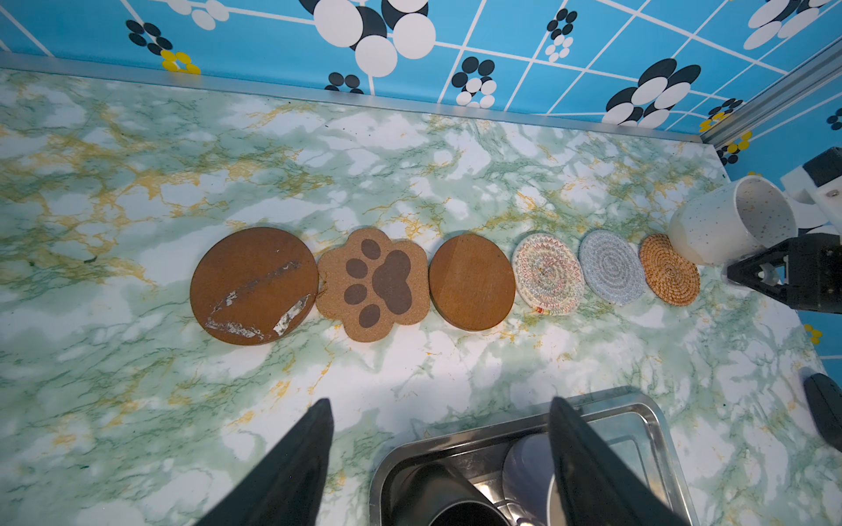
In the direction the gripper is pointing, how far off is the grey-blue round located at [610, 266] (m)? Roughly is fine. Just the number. 0.30
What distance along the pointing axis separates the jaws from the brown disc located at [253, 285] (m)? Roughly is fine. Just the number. 0.18
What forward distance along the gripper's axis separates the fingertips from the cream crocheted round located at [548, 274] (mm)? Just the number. 271
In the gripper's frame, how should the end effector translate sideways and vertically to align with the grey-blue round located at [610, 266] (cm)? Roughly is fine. right 25; down 13
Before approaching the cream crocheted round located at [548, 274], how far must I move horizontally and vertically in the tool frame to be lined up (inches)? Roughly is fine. right 6; down 5
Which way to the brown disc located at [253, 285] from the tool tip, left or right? left
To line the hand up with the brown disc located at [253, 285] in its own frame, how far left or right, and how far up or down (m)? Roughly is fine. left 0.18; down 0.08
